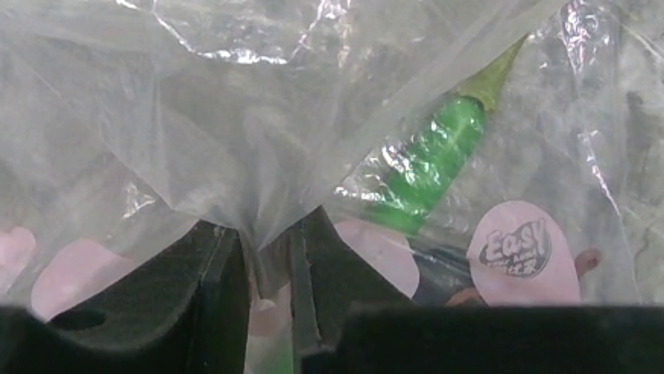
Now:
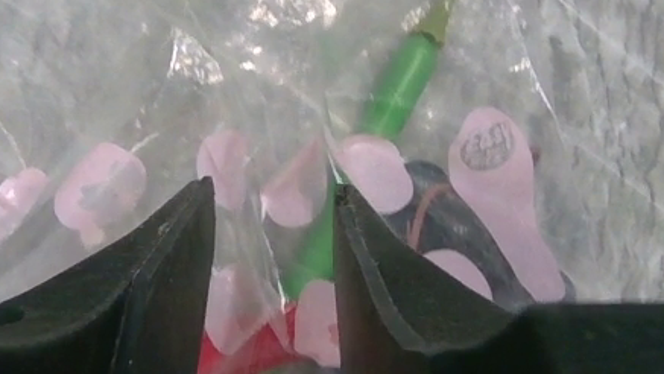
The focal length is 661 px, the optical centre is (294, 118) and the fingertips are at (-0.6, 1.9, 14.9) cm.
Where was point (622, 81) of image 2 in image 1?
out of view
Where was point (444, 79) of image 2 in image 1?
[485, 142]
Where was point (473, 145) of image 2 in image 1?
[494, 250]
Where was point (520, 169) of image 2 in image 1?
[559, 278]
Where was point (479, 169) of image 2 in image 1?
[505, 275]
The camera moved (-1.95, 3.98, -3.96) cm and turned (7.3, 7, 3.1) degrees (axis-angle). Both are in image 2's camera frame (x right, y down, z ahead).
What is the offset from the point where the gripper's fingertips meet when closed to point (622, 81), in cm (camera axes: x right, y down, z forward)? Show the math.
Match in image 1: out of view, so can't triangulate
Estimated depth ≈ 22.8 cm
Right of the camera = (x − centre x) × depth / focal length = (622 − 294) × 22.8 / 661 = 11.3 cm
Down from the camera = (y − centre y) × depth / focal length = (81 − 118) × 22.8 / 661 = -1.3 cm
Offset = (right, down, depth) − fingertips = (11.3, -1.3, 22.8) − (-0.6, 1.9, 14.9) = (11.9, -3.2, 7.9) cm
If I closed now, would that point be between the fingertips? no
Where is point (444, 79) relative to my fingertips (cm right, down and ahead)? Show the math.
Match in image 1: (485, 142)
Lens distortion: small
Corrected for the turn = (485, 142) rotated by (-7.3, -7, -3.1) degrees = (405, 217)
Parallax in y = 217 − 79 = 138 px
Pixels from centre = 217 − 118 = 99 px
Depth = (focal length × move down − pixels from centre × move ahead) / parallax = (661 × 3.98 − 99 × (-3.96)) / 138 = (2630.78 − (-392.04)) / 138 = 3022.82 / 138 = 21.9 cm
Right of the camera = (x − centre x) × depth / focal length = (444 − 294) × 21.9 / 661 = 5.0 cm
Down from the camera = (y − centre y) × depth / focal length = (79 − 118) × 21.9 / 661 = -1.3 cm
Offset = (right, down, depth) − fingertips = (5.0, -1.3, 21.9) − (-0.6, 1.9, 14.9) = (5.6, -3.2, 7.0) cm
If I closed now, would that point be between the fingertips? no
